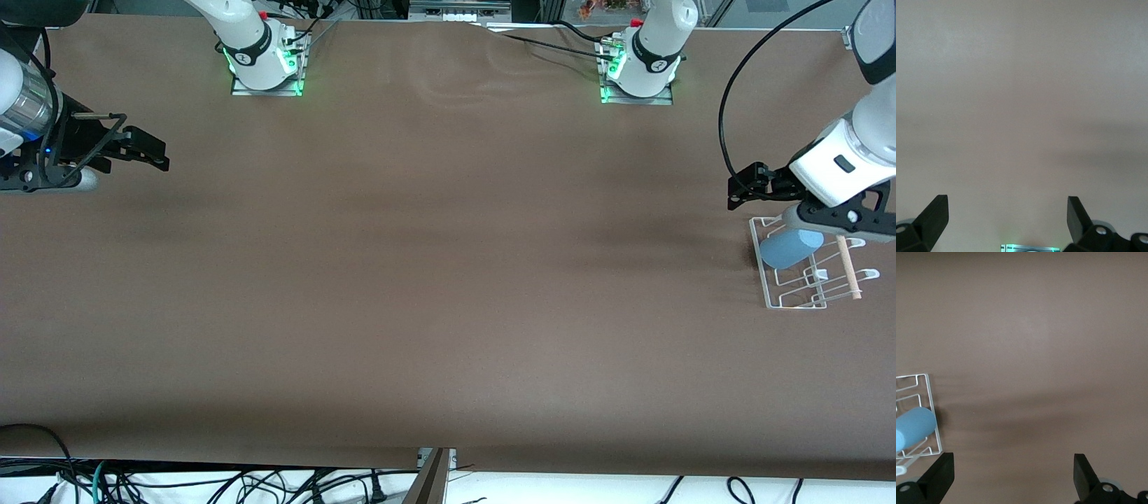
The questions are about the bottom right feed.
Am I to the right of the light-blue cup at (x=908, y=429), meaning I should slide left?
Yes
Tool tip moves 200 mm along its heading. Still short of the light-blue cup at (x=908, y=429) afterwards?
Yes
